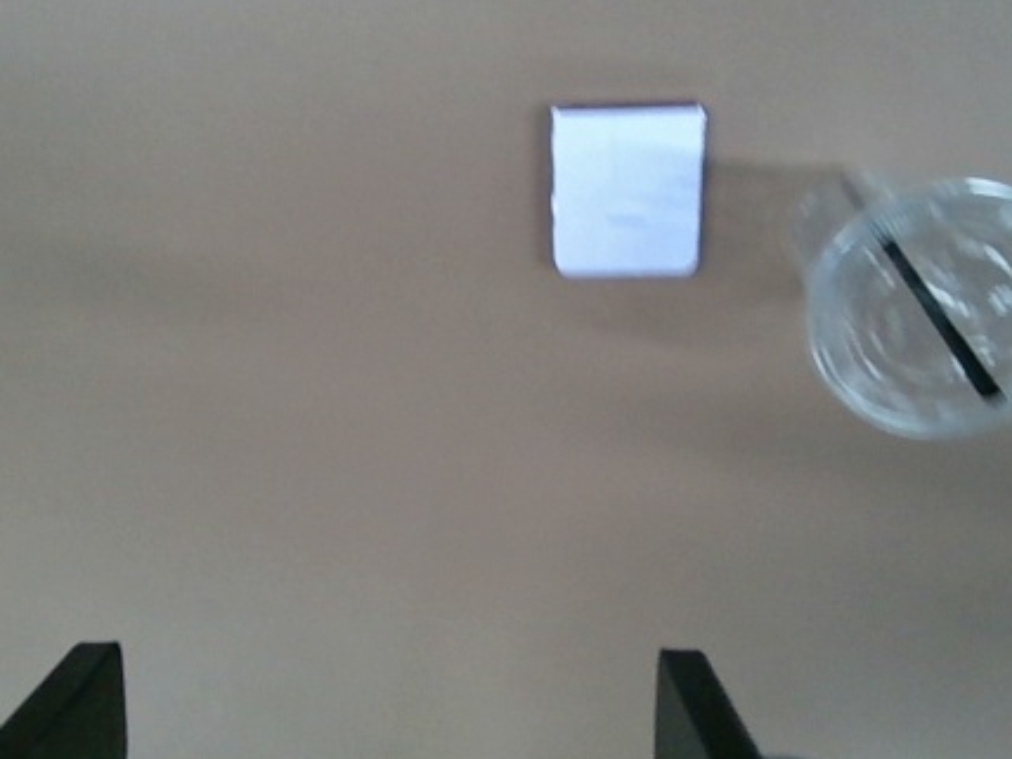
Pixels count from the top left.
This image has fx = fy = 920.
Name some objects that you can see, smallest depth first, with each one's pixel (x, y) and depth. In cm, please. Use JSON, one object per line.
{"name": "black straw", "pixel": [984, 384], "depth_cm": 30.9}
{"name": "white box", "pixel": [627, 183], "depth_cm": 46.2}

